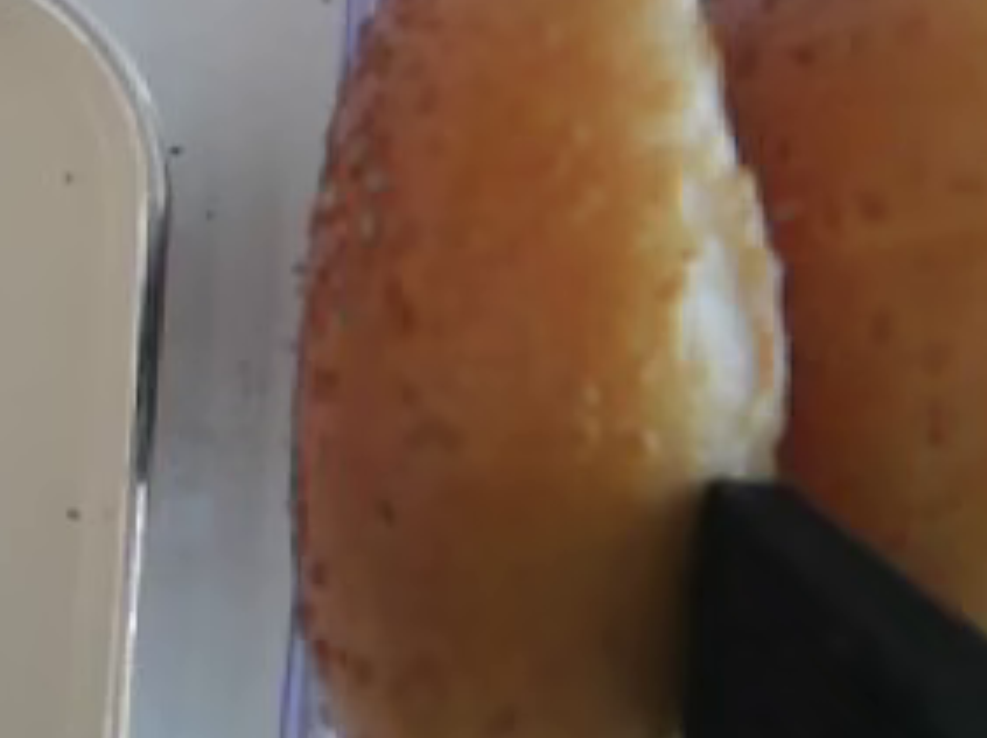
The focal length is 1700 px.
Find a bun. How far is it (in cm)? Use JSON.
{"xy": [544, 288], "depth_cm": 11.5}
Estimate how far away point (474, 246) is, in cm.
11.8
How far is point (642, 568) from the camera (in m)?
0.114
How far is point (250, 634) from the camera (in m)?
0.224
